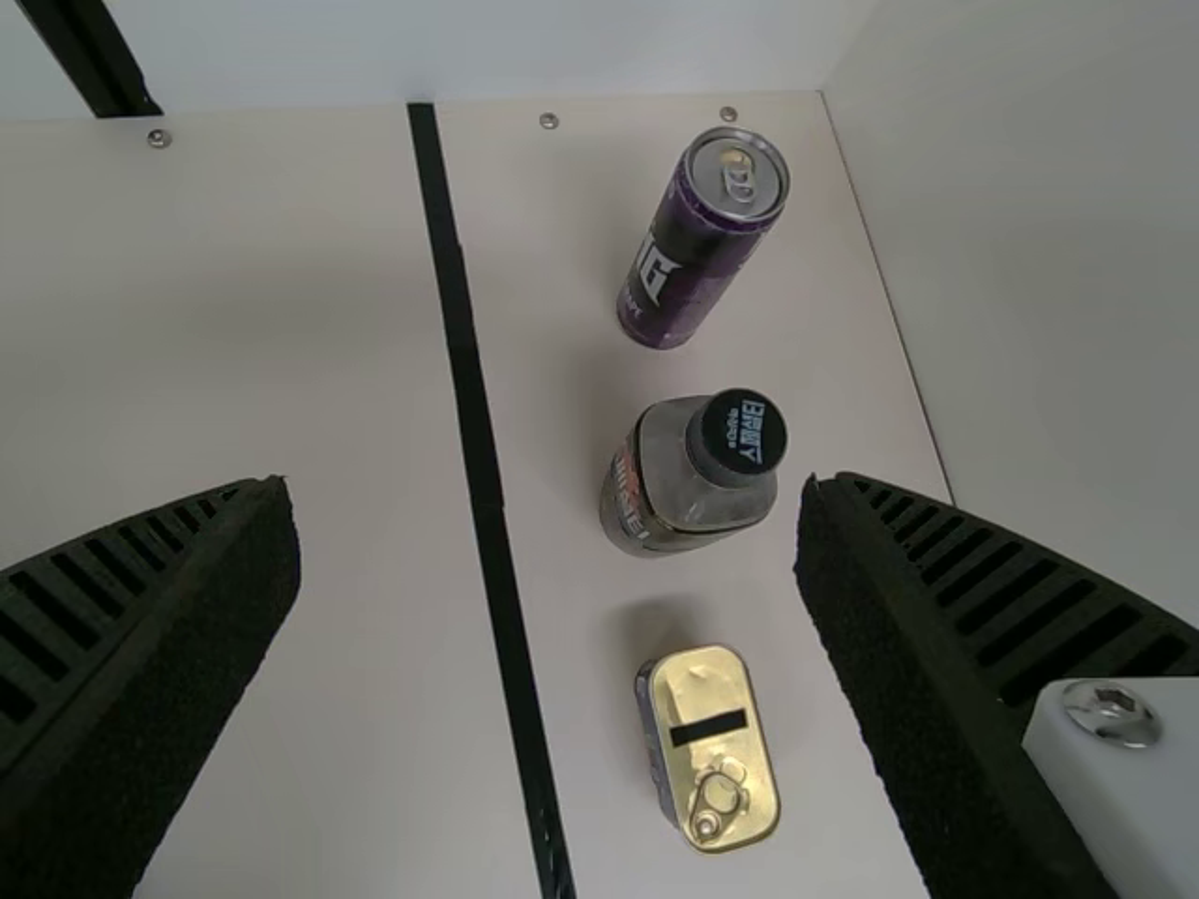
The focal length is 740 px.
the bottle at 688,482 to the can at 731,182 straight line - 150 millimeters
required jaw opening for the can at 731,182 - 53 millimeters
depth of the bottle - 326 millimeters
